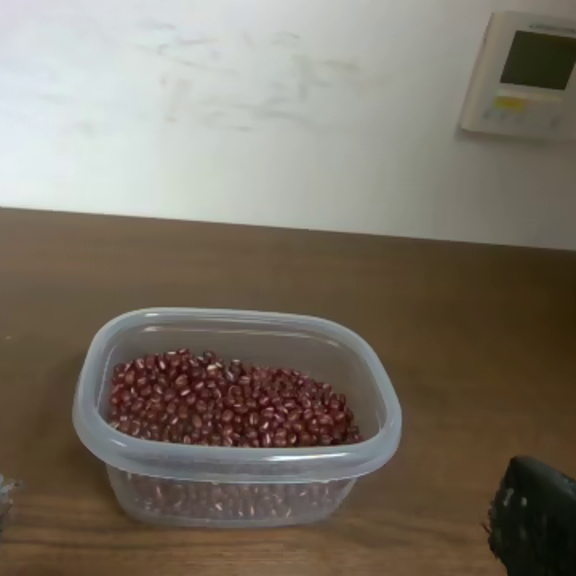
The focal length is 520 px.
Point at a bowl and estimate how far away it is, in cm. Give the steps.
Location: (213, 487)
Endpoints: (72, 418), (400, 418)
Size in pixels = 400 − 72 = 328 px
Physical size ≈ 15.5 cm
Distance = focal length × physical size ÷ size in pixels = 520 × 15.5 ÷ 328 = 24.6 cm
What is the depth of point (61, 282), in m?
0.465
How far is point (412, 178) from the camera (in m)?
0.619
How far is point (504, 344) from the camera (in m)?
0.466
